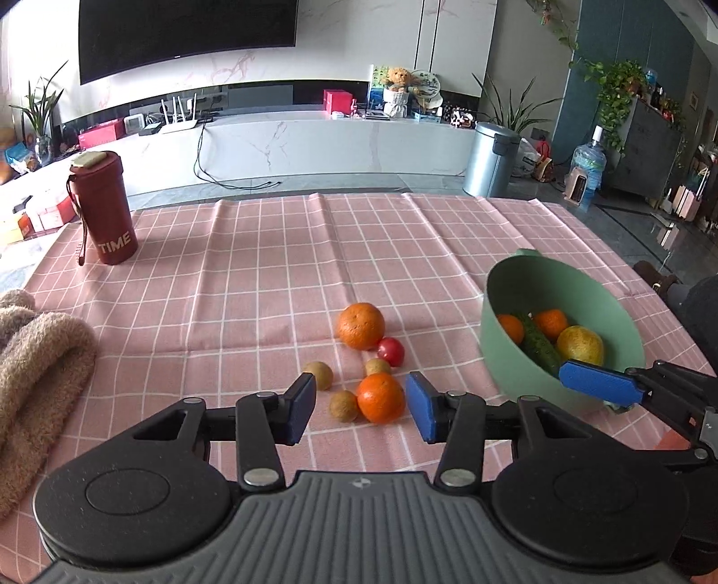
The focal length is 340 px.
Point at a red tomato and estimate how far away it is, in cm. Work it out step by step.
Pixel: (390, 349)
Endpoints: (378, 342), (403, 359)
Apparent size = sqrt((403 - 378)**2 + (359 - 342)**2) = 30 px
Actual size ~ 2.8 cm
Depth = focal length * actual size / apparent size = 340 * 2.8 / 30 = 31.7 cm
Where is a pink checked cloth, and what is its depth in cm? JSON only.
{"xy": [230, 294], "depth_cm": 37.2}
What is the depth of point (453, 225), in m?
0.546
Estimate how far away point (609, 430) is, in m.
0.270
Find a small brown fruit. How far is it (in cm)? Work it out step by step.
Pixel: (342, 404)
Endpoints: (343, 390), (343, 422)
Apparent size = 422 - 390 = 32 px
Actual size ~ 2.6 cm
Depth = focal length * actual size / apparent size = 340 * 2.6 / 32 = 27.6 cm
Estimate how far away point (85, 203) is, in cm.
31.8
